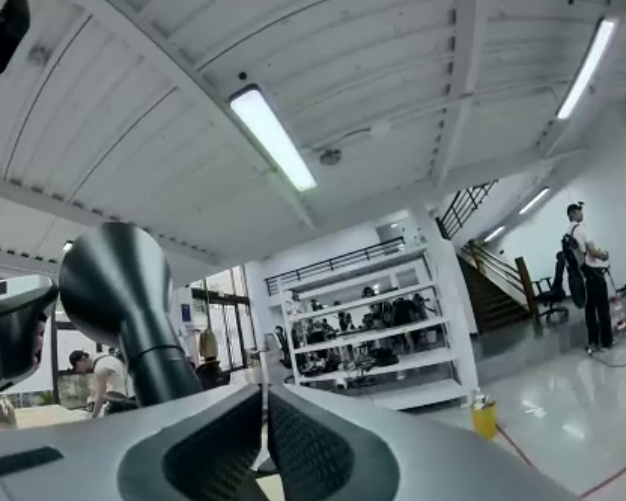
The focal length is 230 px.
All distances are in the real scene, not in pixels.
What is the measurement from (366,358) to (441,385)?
3.409 feet

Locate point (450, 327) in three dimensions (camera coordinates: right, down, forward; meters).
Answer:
(1.762, 0.918, 2.667)

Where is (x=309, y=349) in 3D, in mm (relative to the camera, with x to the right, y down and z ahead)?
(-19, 1255, 2748)

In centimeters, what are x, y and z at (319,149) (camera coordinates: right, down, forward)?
(9.2, -104.3, 230.9)

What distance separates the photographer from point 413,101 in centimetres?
200.3

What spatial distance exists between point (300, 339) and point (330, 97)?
2.978 metres

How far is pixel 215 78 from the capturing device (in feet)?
4.274

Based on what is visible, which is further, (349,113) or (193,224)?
(193,224)

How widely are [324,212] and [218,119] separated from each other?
2.402 meters

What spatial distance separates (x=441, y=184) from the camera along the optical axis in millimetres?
3201

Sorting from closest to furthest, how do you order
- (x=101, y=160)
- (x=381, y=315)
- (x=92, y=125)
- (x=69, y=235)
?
(x=92, y=125) → (x=101, y=160) → (x=69, y=235) → (x=381, y=315)

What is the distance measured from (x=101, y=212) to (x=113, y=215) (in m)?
0.152

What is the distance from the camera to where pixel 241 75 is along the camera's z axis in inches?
53.27

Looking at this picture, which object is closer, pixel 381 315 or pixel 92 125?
pixel 92 125

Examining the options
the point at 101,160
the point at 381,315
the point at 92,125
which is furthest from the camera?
the point at 381,315

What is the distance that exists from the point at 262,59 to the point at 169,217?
2.125 meters

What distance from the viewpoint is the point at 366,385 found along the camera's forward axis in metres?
3.038

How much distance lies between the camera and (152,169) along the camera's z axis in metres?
1.781

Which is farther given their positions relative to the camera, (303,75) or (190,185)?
(190,185)

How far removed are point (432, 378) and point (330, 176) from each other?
3.049 m

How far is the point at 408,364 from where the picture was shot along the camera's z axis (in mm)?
2395

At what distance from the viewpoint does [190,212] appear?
2595 millimetres

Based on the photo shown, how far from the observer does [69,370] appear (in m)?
2.226
